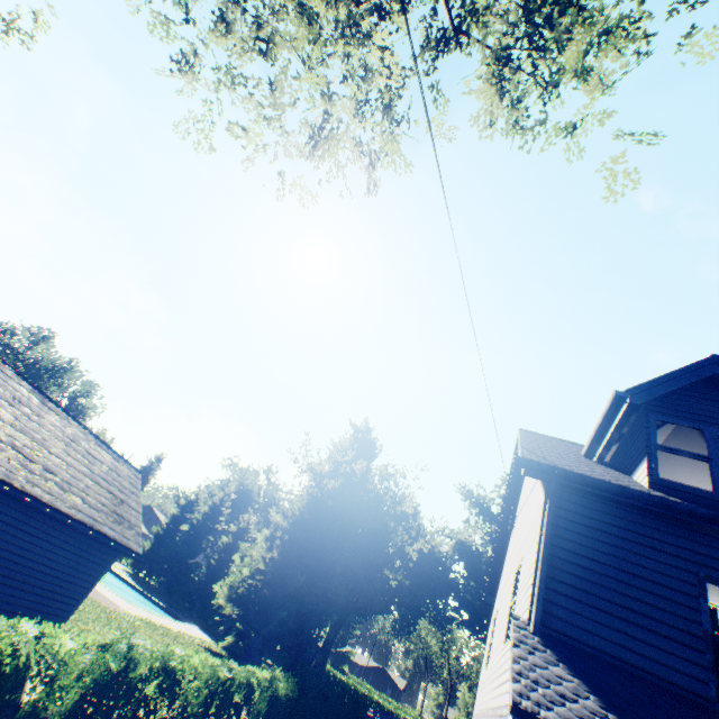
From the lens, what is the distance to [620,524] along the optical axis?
591 centimetres

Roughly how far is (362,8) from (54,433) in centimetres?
1350

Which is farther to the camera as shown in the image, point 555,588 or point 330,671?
point 330,671

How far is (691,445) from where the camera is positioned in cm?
828

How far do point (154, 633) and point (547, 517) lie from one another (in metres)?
26.4

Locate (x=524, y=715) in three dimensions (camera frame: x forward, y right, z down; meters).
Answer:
(3.76, 1.72, 3.72)

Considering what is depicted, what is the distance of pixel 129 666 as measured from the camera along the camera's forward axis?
31.0 ft

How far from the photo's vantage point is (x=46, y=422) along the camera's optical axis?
11.1 meters

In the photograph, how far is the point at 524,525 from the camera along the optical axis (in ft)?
28.7

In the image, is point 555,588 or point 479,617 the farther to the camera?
point 479,617

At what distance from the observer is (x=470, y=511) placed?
54.6 metres

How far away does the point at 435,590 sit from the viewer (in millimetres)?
48125

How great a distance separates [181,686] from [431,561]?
4701 cm

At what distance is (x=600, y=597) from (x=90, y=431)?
15.5 m

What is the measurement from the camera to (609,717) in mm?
3902

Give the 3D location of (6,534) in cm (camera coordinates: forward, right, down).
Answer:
(928, -912, 451)

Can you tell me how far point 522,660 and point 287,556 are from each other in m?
34.5

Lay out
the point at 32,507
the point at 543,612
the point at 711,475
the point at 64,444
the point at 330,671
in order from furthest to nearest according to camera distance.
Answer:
1. the point at 330,671
2. the point at 64,444
3. the point at 32,507
4. the point at 711,475
5. the point at 543,612

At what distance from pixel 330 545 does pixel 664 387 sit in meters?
33.2

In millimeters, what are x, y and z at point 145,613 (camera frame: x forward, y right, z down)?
(26156, -15571, 18514)

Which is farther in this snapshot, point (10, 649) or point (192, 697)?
point (192, 697)

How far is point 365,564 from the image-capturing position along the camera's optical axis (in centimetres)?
4991

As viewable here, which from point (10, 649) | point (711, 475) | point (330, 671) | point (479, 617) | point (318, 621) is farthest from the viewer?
point (330, 671)
